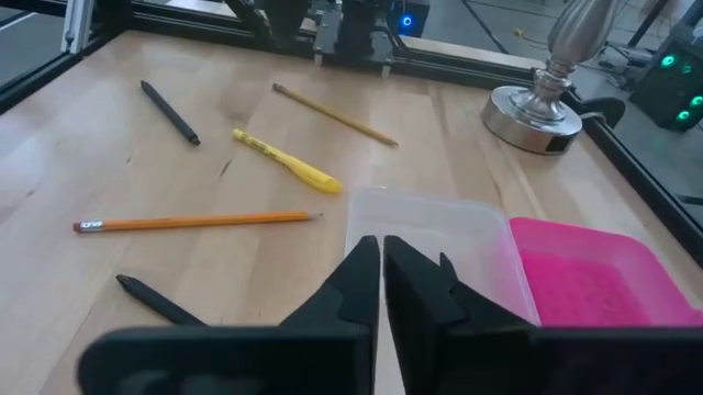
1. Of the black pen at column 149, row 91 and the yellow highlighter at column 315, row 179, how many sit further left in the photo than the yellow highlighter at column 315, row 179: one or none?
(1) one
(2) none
(1) one
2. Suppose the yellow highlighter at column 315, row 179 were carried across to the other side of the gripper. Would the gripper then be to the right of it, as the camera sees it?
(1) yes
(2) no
(2) no
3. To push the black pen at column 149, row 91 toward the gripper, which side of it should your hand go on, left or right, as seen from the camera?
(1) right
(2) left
(2) left
